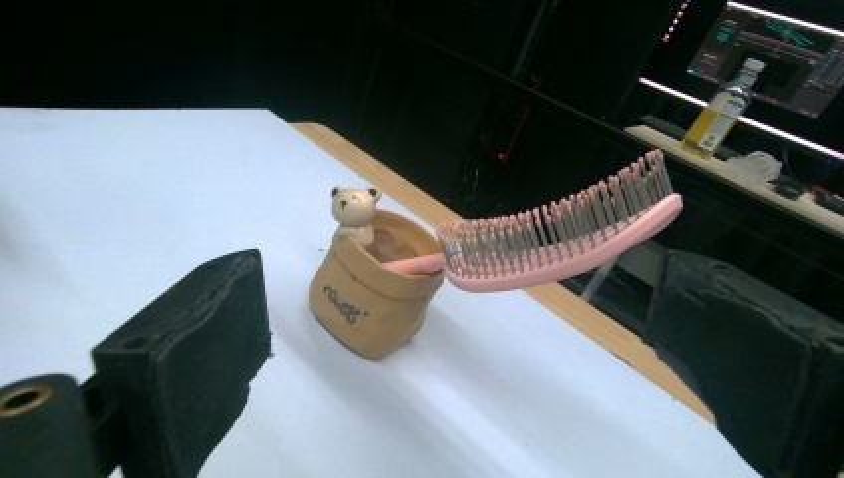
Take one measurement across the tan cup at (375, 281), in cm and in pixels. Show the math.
True size ≈ 10.1 cm
Endpoints: (358, 354), (392, 213)
Apparent size = √((392 − 358)² + (354 − 213)²) = 145 px
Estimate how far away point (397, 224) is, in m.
0.32
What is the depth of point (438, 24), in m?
1.40
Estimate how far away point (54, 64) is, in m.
0.91
